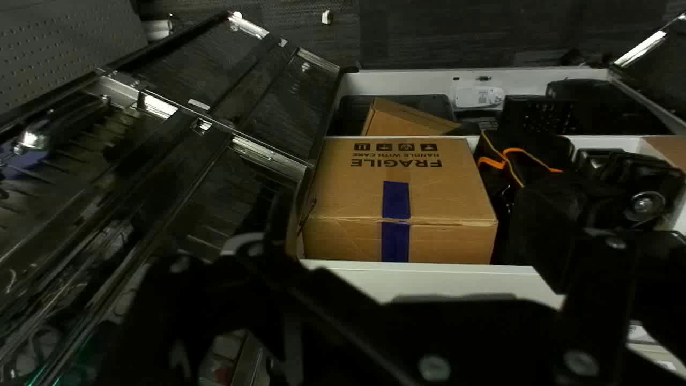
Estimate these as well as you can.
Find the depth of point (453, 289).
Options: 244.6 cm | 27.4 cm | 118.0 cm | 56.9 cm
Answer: 56.9 cm
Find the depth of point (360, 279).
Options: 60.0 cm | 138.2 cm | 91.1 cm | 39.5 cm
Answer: 60.0 cm
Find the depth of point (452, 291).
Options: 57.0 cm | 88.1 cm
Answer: 57.0 cm
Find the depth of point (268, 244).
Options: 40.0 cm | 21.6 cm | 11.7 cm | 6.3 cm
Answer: 11.7 cm
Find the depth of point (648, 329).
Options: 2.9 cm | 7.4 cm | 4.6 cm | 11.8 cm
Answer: 11.8 cm
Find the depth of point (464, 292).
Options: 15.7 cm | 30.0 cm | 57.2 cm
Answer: 57.2 cm
